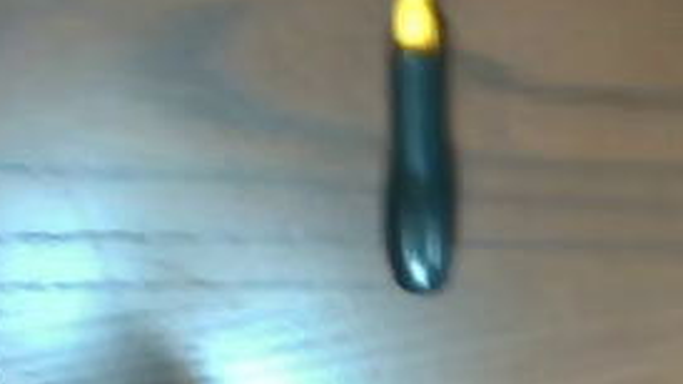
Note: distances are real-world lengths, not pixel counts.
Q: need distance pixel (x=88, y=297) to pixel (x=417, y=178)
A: A straight line from pixel (x=88, y=297) to pixel (x=417, y=178) would be 0.114m long.
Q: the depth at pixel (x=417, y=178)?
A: The range from the camera to pixel (x=417, y=178) is 0.244m.
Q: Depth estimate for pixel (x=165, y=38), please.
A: Measured from the camera, pixel (x=165, y=38) is 0.247m away.
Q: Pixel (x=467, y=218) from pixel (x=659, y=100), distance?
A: Going straight from pixel (x=467, y=218) to pixel (x=659, y=100) covers 0.072m.
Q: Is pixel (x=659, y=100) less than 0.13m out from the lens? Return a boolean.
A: false
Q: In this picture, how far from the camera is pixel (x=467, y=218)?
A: Pixel (x=467, y=218) appears at a camera distance of 0.264m.
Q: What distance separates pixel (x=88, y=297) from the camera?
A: From the lens, pixel (x=88, y=297) is about 0.270m away.
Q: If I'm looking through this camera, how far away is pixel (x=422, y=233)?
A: Pixel (x=422, y=233) has a depth from the camera of 0.247m.
